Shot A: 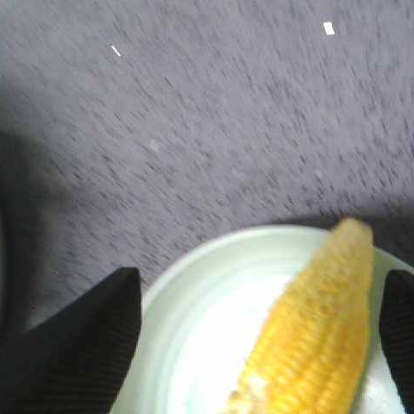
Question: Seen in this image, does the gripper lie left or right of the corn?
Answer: Left.

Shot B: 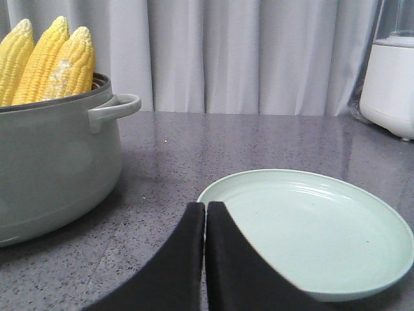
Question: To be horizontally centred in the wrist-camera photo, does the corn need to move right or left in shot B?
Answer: Right.

